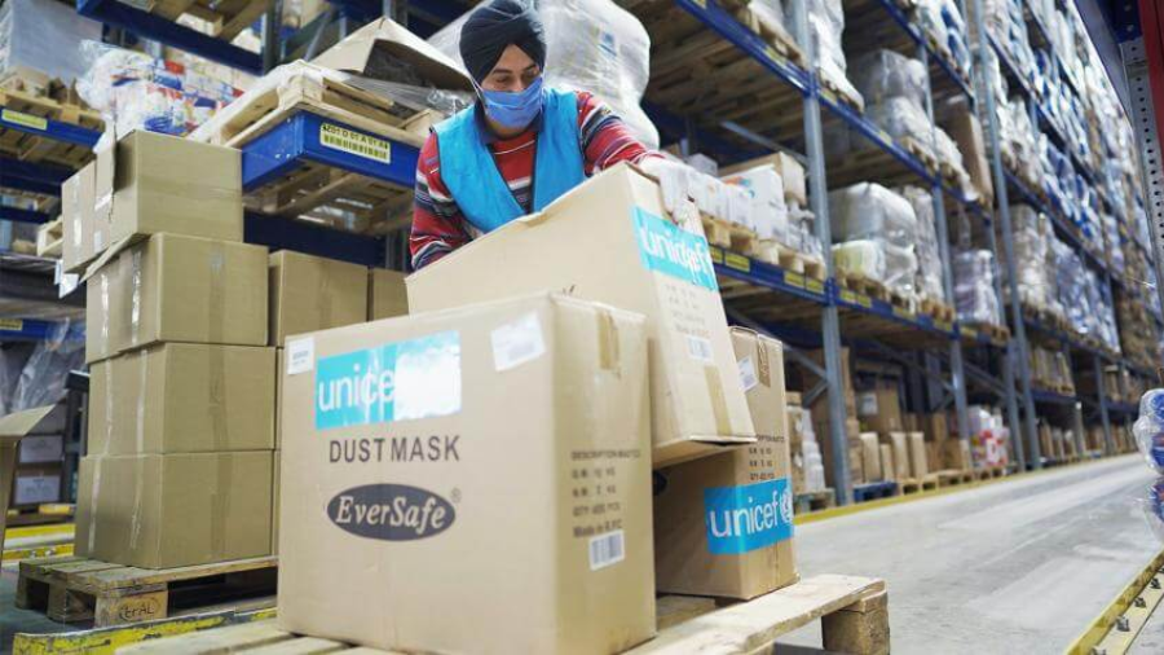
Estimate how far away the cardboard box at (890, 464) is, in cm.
640.2
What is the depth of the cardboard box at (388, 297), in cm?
291.0
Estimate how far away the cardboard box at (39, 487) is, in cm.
544.5
